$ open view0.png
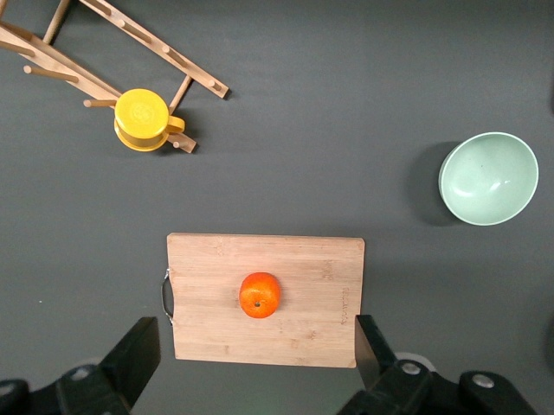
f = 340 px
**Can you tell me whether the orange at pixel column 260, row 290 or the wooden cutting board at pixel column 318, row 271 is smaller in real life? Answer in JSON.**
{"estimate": "orange"}

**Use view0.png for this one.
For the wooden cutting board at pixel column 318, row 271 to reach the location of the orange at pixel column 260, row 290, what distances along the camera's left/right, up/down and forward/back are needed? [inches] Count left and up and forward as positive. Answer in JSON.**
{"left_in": 3.7, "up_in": -0.8, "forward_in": -1.6}

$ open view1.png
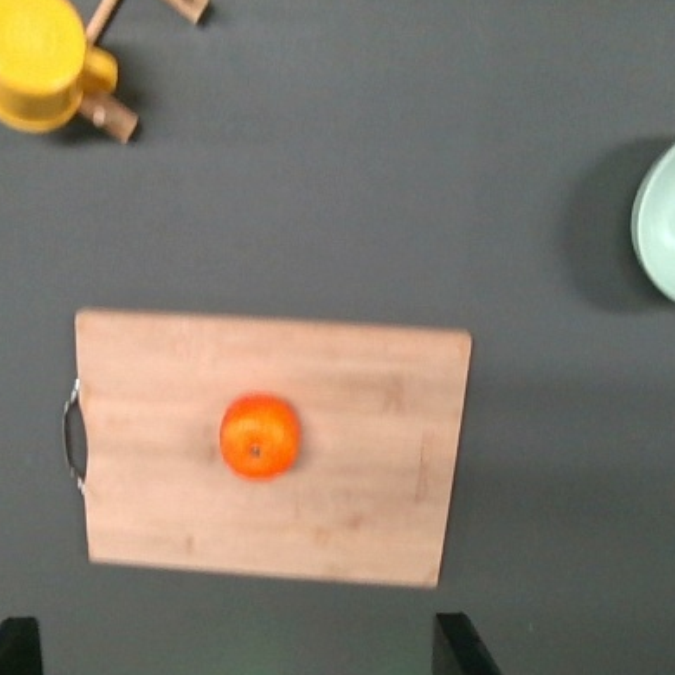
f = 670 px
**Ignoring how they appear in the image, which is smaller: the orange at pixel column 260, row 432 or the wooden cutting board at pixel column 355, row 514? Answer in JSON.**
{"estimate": "orange"}

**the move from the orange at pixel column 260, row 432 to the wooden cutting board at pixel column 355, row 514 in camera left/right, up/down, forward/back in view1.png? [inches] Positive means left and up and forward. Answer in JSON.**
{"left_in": -3.3, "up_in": -3.1, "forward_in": 3.0}

